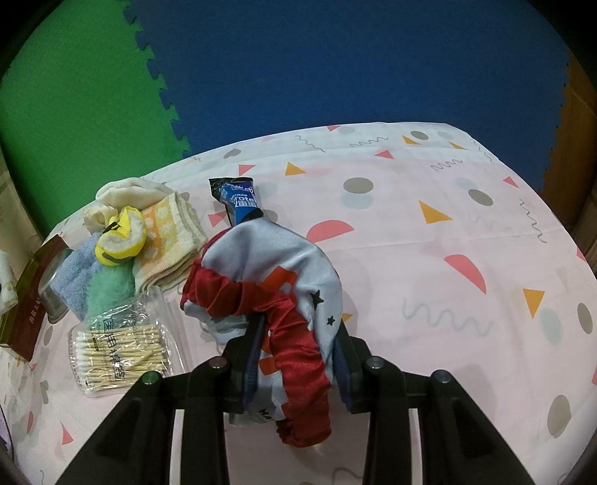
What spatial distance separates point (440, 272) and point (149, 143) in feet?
1.753

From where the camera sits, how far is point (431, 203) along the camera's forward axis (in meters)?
0.185

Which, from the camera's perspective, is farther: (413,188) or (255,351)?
(413,188)

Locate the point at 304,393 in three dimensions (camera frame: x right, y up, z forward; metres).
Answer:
(0.004, -0.056, 0.081)

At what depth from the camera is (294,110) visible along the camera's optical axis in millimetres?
344

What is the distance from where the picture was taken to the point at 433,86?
278 mm

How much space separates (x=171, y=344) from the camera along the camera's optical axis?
5.29 inches

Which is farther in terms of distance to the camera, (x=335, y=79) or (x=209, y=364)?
(x=335, y=79)

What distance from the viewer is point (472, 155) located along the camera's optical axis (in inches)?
9.68

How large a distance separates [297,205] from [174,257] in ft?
0.395

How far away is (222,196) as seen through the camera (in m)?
0.195

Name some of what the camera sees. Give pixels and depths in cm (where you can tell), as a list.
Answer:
- yellow soft toy [121,238]: 14.0 cm
- mint fluffy cloth [110,293]: 14.0 cm
- blue snack wrapper [238,199]: 17.9 cm
- folded orange-and-cream towel [168,238]: 17.7 cm
- blue fluffy cloth [76,281]

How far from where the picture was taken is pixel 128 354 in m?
0.114

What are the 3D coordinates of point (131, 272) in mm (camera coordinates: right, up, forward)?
(-139, -13, 159)

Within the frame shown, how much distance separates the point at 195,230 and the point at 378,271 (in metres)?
0.154

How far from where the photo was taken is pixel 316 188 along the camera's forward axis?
229 mm

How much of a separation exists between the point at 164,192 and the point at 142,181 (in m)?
0.031
